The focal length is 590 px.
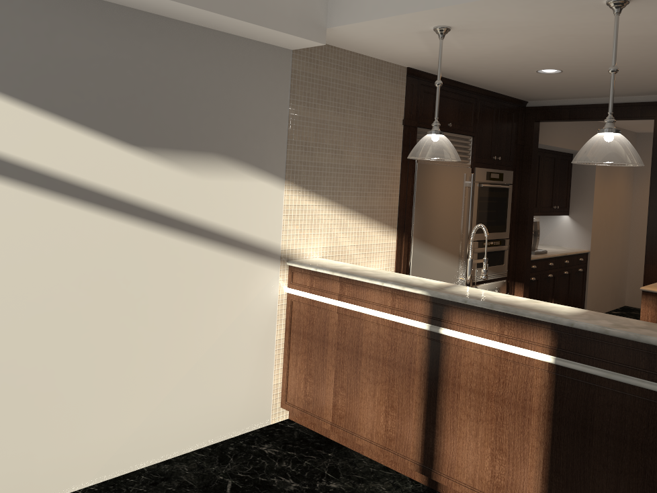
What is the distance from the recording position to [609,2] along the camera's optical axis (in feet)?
8.94

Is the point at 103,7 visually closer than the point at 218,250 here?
Yes

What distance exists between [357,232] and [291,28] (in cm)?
167

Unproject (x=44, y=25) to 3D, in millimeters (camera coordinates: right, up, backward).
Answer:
(-1333, 1032, -2685)

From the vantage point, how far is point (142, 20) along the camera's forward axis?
3.02 meters

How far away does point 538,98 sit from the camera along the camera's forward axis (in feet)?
19.5

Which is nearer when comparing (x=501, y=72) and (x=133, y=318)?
(x=133, y=318)

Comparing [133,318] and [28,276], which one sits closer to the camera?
[28,276]

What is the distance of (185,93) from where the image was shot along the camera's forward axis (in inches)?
129

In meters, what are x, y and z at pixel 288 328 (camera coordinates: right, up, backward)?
(-0.27, -0.54, -4.04)

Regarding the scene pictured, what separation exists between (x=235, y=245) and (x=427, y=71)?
7.59 feet

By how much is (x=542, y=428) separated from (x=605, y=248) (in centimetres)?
610

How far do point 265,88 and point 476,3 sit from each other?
141 centimetres

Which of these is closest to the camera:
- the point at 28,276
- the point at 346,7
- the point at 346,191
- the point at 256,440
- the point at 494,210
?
the point at 28,276

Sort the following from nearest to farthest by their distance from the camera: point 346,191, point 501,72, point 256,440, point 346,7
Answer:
point 346,7 < point 256,440 < point 346,191 < point 501,72

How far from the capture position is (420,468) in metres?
3.35

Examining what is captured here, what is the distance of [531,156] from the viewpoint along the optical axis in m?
6.23

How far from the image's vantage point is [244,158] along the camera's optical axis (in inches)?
143

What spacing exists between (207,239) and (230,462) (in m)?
1.28

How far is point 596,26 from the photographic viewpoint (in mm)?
3199

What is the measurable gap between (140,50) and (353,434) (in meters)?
2.52

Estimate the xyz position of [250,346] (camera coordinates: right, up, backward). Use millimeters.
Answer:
(-496, -632, -3870)

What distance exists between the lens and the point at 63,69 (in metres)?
2.78
